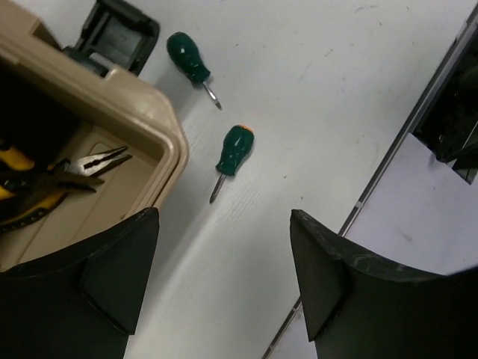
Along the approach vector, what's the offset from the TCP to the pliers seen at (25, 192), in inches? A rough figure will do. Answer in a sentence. The pliers seen at (25, 192) lies ahead of the gripper tips, along the gripper axis, by 3 in.
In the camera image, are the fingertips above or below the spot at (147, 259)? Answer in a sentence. In the camera image, the fingertips are above the spot at (147, 259).
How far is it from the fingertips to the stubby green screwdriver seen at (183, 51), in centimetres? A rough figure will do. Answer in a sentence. The distance from the fingertips to the stubby green screwdriver seen at (183, 51) is 25 cm.
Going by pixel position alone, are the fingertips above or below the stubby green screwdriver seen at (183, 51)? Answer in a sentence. The fingertips appear below the stubby green screwdriver seen at (183, 51) in the camera image.
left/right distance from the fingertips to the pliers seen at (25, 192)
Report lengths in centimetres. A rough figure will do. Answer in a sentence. The lateral shift required before the jaws line up with the pliers seen at (25, 192) is 18 cm to the left.
